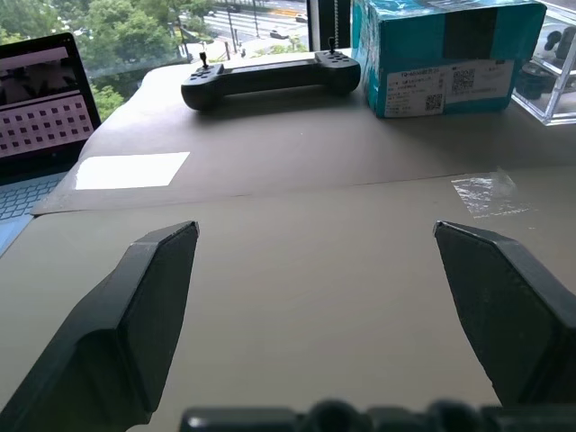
Calculate the distance from the spot at 325,258 to the spot at 15,259. Use m.

0.24 m

Give me the depth of the spot at 325,258. Use m.

0.23 m

Is the separation between the spot at 258,397 and the camera under 0.4 m?

yes

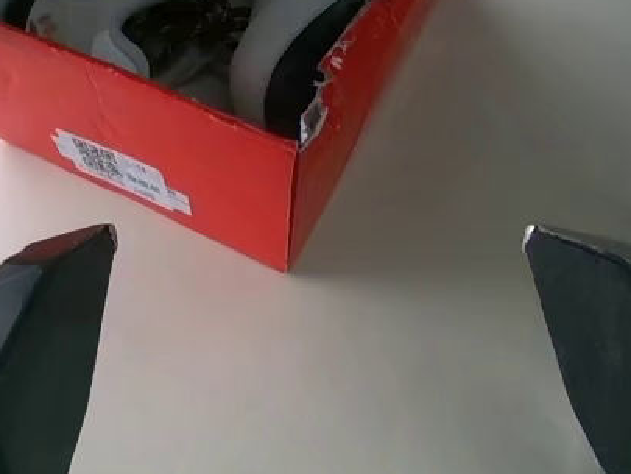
Calculate the distance from the spot at 337,187 to the spot at 614,367. Use m.

0.20 m

Give me the depth of the spot at 317,233. Use m.

0.26 m

Is the separation between the spot at 533,5 and the camera under 0.15 m?

no

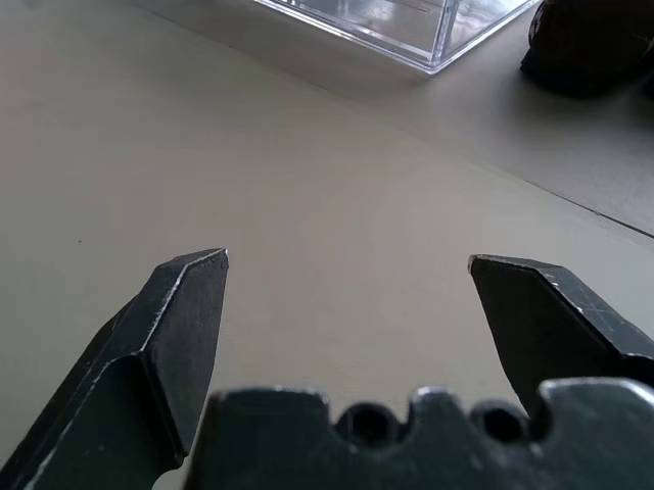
Calculate the distance from the spot at 532,329 to the spot at 186,102. Use m.

0.22 m

Give me the depth of the spot at 459,170. Use m.

0.21 m

Is the separation between the spot at 186,102 and the camera under 0.1 m?

no

